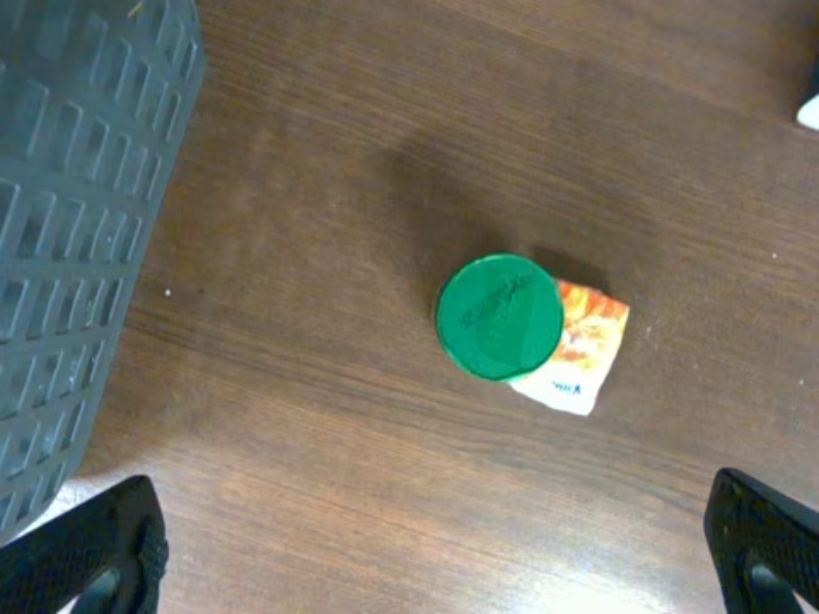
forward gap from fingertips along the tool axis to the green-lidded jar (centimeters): 18.7
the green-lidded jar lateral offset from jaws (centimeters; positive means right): 3.1
